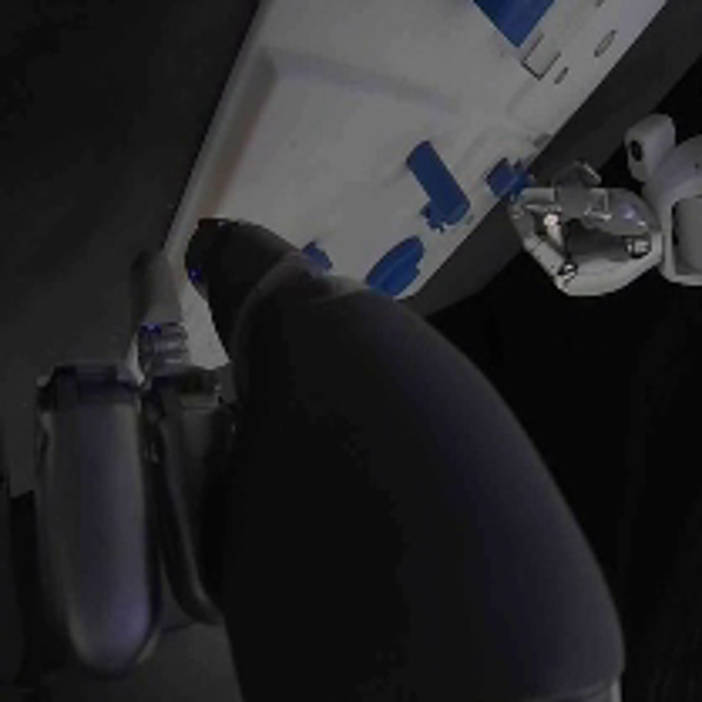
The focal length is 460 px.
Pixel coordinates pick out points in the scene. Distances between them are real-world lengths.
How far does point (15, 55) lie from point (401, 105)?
0.150 metres

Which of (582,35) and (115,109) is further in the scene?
(582,35)

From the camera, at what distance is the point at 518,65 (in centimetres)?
23.8

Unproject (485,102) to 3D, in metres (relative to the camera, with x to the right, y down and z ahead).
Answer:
(0.083, -0.116, 0.252)

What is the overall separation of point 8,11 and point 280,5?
7.5 centimetres

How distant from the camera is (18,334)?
147 millimetres

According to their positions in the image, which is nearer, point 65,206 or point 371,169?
point 65,206

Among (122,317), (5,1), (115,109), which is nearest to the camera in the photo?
(5,1)

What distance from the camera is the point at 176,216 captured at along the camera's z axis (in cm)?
16.4

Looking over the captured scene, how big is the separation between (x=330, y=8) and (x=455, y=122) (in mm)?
127

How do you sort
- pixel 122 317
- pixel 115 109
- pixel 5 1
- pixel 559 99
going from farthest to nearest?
pixel 559 99 → pixel 122 317 → pixel 115 109 → pixel 5 1

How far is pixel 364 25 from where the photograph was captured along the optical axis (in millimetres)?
144

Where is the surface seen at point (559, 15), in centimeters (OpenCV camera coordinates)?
(10.7, -13.0, 19.2)

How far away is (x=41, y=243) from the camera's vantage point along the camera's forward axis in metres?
0.125

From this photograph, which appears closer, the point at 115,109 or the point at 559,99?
the point at 115,109

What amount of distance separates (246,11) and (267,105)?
0.080 feet

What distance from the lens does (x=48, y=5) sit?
75 millimetres

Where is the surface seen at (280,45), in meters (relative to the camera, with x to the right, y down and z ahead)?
(-0.020, -0.076, 0.128)

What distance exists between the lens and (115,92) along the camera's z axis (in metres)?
0.106

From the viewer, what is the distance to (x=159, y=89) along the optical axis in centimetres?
11.6

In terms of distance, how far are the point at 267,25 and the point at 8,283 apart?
4.34 inches

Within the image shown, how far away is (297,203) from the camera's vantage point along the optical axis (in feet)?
0.626

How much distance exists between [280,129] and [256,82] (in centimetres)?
1.9
